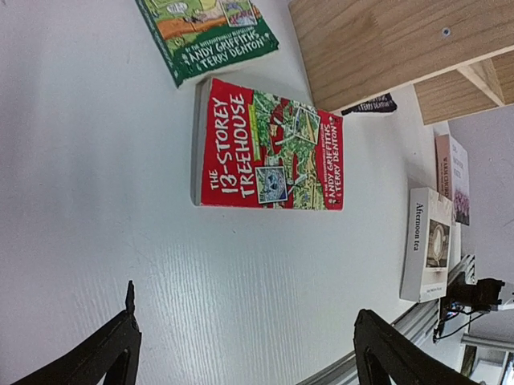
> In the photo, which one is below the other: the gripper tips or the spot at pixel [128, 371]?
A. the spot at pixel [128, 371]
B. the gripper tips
A
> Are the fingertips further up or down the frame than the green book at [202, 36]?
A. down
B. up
A
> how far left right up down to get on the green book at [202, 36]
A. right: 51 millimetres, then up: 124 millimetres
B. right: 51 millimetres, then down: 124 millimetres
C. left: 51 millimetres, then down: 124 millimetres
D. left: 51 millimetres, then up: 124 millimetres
D
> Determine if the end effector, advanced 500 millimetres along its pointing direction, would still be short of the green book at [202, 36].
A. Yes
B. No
B
